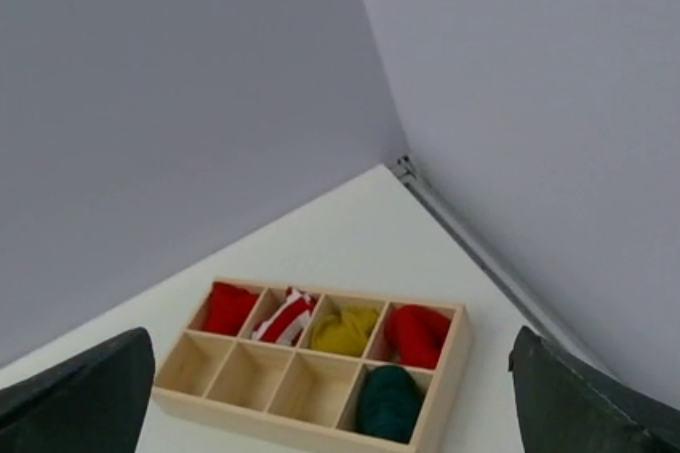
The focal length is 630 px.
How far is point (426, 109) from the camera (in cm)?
73.5
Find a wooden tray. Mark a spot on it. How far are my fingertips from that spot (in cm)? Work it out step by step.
Where the fingertips would meet: pixel (329, 347), depth ≈ 14.9 cm
Wooden tray: pixel (292, 396), depth ≈ 62.3 cm
Forward = object depth - fingertip depth = 62.3 - 14.9 = 47.4 cm
Right of the fingertips ≈ -5.4 cm
Down from the fingertips ≈ 10.7 cm
Distance = √(forward² + right² + down²) = √(47.4² + (-5.4)² + 10.7²) = 48.9 cm
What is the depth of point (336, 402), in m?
0.623
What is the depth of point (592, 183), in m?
0.473
